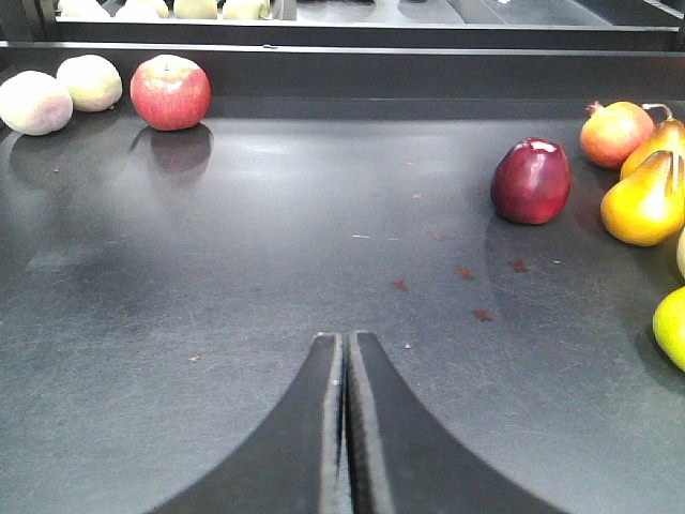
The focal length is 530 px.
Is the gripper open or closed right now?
Closed, or very nearly so.
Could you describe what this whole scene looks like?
Fruit, or things that look like fruit, sits around the edges of a dark, slightly shiny surface, with round pale and red pieces at the upper left and red, yellow and green ones along the right. The middle is mostly bare apart from a few small reddish marks and specks. Two grey gripper fingers reach in from the bottom, and more pale, rounded items are partly visible beyond a dark ledge at the top.
Kindly provide the distance between the surface at x=517, y=169 and the red apple at pixel x=169, y=92. Use m. Reply in plain English.
From the surface at x=517, y=169 to the red apple at pixel x=169, y=92 it is 0.433 m.
Tell me how far into the scene the point at pixel x=268, y=269 sits, measured from the camera. Use m. Reply in plain English.
Looking through the camera, the point at pixel x=268, y=269 is about 0.492 m away.
What is the direct line distance between the point at pixel x=268, y=269 and the surface at x=626, y=356 in m? Reply in plain English.
The 3D distance between the point at pixel x=268, y=269 and the surface at x=626, y=356 comes to 0.309 m.
Who is nearer to the camera, the red apple at pixel x=169, y=92 or the dark-red apple at pixel x=531, y=179? Reply in plain English.
Between the red apple at pixel x=169, y=92 and the dark-red apple at pixel x=531, y=179, the lens is nearest to the dark-red apple.
